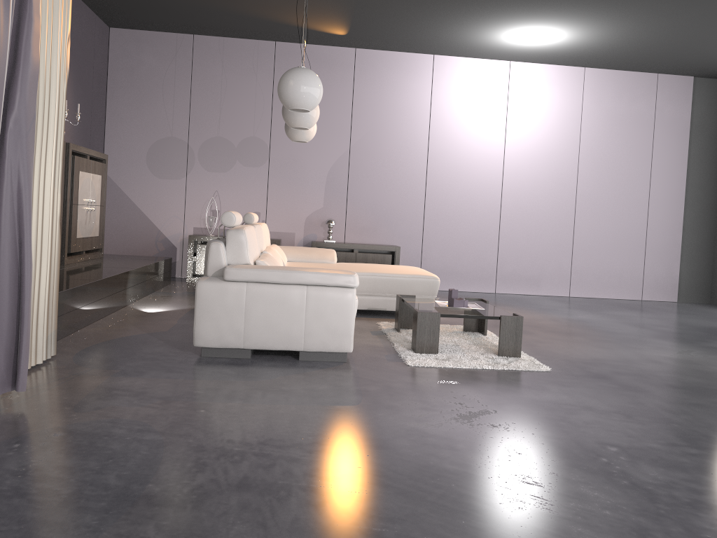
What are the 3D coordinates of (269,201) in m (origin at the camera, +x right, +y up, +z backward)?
(-1.12, 0.46, -7.76)

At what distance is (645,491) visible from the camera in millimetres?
2066

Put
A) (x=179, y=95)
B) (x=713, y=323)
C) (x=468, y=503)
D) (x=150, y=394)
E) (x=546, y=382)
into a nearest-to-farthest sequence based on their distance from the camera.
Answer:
(x=468, y=503) < (x=150, y=394) < (x=546, y=382) < (x=713, y=323) < (x=179, y=95)

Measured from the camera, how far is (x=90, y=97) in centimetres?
702

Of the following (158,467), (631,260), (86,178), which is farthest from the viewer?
(631,260)

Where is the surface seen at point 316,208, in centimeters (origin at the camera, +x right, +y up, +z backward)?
(-53, 38, -782)

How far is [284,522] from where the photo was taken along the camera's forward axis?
1712 millimetres

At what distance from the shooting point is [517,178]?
26.4 ft

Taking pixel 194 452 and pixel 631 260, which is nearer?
pixel 194 452

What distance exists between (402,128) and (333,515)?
652 cm

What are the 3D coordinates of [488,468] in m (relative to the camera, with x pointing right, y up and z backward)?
(0.46, -0.81, -2.18)

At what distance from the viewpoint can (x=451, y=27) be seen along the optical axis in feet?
22.2

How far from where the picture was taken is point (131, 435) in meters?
2.30

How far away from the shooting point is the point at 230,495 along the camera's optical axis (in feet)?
6.09

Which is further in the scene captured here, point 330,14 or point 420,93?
point 420,93

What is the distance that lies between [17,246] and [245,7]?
4.63 metres

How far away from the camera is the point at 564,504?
75.9 inches

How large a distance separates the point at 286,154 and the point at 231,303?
4.43m

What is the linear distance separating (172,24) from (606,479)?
679cm

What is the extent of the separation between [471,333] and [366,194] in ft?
11.1

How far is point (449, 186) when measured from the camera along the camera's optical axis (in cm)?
796

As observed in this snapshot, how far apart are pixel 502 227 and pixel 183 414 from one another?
6108mm
